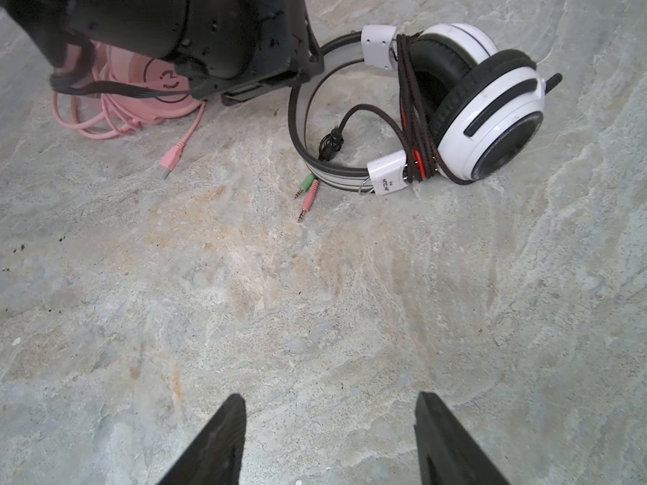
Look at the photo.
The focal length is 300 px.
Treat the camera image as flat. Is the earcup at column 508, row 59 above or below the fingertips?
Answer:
Above.
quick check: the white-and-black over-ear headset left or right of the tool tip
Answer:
Right.
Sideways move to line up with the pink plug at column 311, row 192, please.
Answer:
Left: 1.6 cm.
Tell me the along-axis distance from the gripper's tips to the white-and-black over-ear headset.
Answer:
18.3 cm.
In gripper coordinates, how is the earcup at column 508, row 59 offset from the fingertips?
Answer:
Right: 13.7 cm, up: 10.0 cm, forward: 19.3 cm.
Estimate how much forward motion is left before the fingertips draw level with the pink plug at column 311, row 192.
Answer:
23.9 cm.
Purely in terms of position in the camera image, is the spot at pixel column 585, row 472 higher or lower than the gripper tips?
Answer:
Lower.
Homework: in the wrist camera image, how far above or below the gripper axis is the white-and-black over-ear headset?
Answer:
Up: 8.3 cm.
